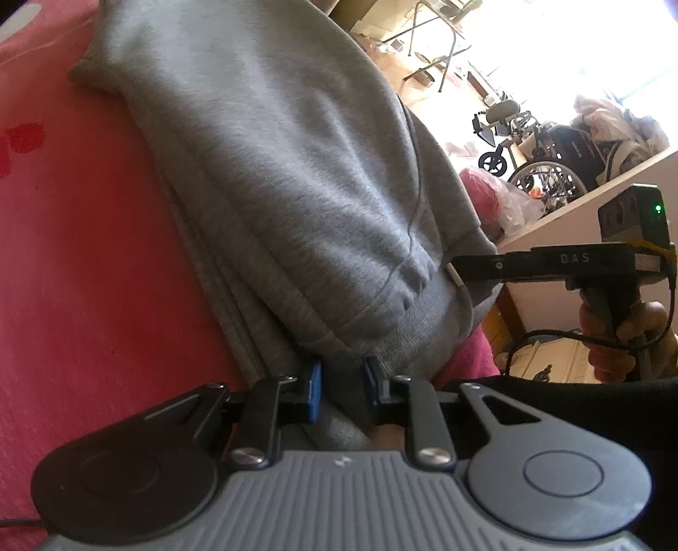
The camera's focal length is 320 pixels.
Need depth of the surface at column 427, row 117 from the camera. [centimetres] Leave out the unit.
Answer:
146.6
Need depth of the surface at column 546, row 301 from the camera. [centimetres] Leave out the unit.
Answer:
109.8
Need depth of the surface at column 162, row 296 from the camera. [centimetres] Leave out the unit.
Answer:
13.5
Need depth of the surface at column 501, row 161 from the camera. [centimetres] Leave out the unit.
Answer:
142.9
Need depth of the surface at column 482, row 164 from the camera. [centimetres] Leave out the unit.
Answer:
149.0
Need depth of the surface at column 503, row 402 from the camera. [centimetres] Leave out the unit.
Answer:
8.2
